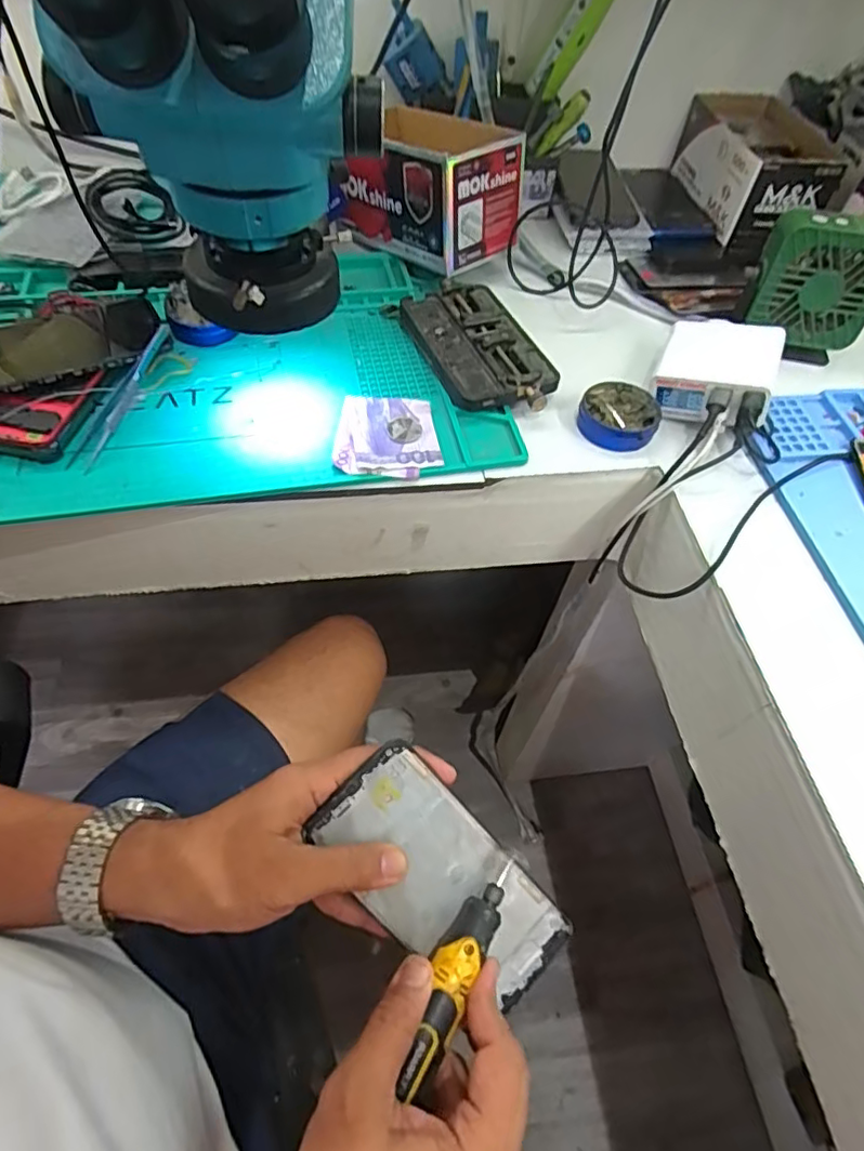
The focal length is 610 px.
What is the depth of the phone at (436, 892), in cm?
34.3
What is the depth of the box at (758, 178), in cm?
68.2
